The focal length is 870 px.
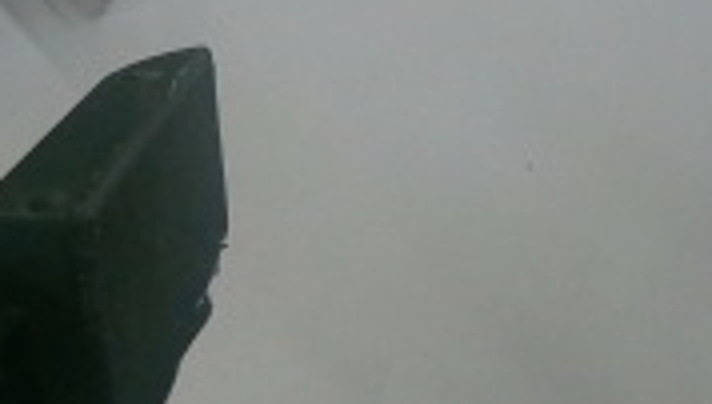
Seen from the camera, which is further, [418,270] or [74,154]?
[418,270]

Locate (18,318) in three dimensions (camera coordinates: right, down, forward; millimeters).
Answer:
(-27, 9, 74)

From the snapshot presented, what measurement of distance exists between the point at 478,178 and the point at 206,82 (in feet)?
0.496

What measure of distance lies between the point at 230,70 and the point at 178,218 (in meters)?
0.196

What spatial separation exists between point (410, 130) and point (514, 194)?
0.125 ft

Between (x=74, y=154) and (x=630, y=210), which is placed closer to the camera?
(x=74, y=154)

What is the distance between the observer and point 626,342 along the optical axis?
20.3 centimetres

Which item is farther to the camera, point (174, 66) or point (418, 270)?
point (418, 270)

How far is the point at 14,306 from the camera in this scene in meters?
0.074

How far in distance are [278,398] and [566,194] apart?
0.297 ft

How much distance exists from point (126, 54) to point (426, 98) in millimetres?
101

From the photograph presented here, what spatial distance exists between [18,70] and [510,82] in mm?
159

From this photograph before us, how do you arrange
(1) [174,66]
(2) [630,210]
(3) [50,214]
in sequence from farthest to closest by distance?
(2) [630,210] > (1) [174,66] > (3) [50,214]

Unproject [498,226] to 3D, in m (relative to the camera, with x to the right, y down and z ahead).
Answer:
(0.038, 0.006, 0.228)

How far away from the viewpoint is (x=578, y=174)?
0.771ft

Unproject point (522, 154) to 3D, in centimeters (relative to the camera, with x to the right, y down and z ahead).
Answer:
(4.7, -1.4, 24.2)

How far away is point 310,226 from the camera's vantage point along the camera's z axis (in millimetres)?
237

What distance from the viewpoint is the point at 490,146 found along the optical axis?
245 mm

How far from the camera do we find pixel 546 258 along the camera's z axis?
220mm

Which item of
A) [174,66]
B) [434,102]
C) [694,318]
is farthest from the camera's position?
[434,102]

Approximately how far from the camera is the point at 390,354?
0.691 ft

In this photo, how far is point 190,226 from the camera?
9.1 cm

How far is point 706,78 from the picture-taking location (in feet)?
0.821
